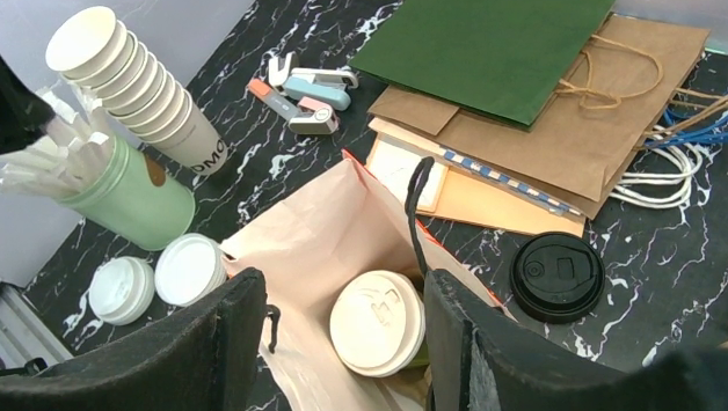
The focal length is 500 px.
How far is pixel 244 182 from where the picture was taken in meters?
0.704

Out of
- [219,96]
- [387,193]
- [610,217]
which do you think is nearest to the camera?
[387,193]

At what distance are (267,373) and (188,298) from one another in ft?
0.445

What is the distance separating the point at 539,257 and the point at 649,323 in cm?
11.8

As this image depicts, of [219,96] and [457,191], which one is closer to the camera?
[457,191]

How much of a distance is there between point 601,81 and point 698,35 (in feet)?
0.367

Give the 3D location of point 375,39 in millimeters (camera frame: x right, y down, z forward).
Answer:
(15, -225, 691)

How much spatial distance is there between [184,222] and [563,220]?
488mm

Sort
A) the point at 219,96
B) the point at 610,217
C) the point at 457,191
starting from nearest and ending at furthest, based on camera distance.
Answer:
the point at 610,217 → the point at 457,191 → the point at 219,96

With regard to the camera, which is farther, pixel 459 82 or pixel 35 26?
pixel 35 26

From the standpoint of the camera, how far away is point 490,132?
1.867 ft

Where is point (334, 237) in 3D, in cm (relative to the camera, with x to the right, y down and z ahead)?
(-2.2, 2.5, 37.8)

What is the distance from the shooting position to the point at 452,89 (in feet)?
1.964

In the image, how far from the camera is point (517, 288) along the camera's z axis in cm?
49.4

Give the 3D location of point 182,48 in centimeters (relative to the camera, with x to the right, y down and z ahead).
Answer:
(-30.0, -26.0, 83.7)

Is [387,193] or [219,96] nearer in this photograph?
[387,193]

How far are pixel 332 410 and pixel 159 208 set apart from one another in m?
0.440

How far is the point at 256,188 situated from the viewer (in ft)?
2.271

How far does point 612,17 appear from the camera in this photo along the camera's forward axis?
0.604 m

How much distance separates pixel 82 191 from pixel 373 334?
377 mm

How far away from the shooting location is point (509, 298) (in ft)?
1.707

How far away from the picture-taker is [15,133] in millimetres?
411

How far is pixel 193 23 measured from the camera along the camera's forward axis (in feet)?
2.762
